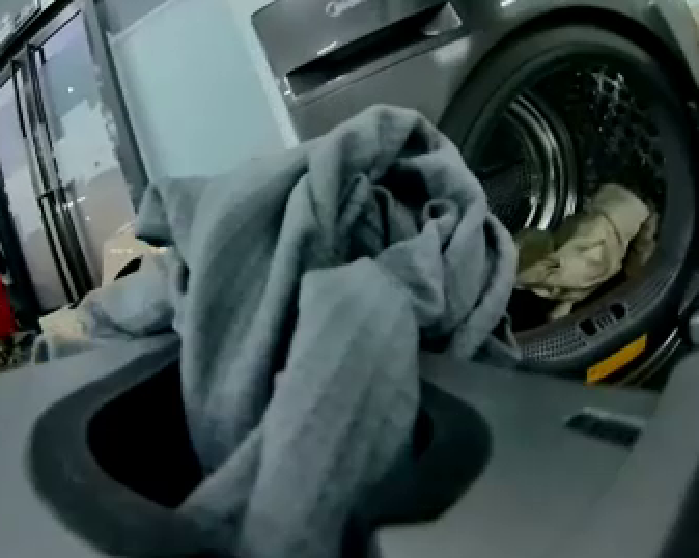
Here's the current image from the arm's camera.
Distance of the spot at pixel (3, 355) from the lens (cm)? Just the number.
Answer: 149.8
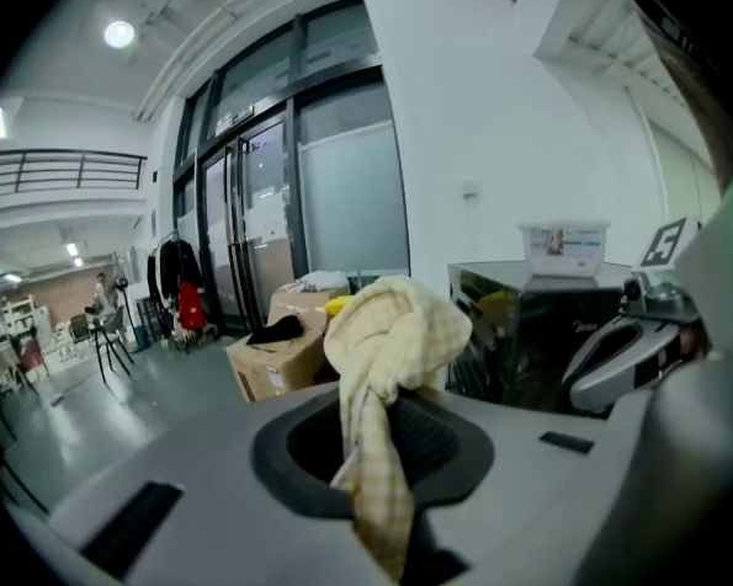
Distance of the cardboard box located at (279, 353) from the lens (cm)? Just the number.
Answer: 81.7
